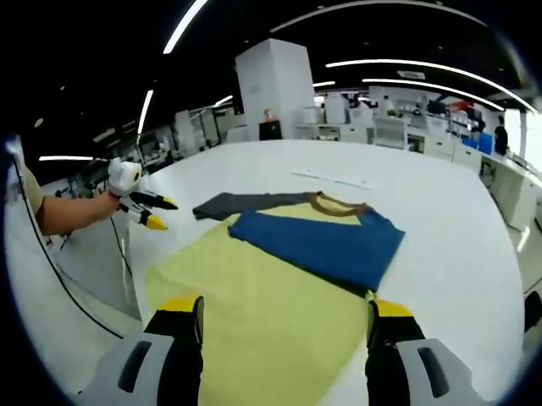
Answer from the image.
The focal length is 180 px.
* **range to the garment seen at (262, 313):** 8 inches
* **depth of the blue sleeve seen at (326, 241):** 11 inches
* **estimated depth of point (202, 262):** 12 inches
* **closest to lens, point (244, 282) or point (131, 153):** Point (244, 282)
* **point (343, 314)/point (246, 154) farther from lens:** Point (246, 154)
* **viewer distance to point (329, 81):** 173 inches
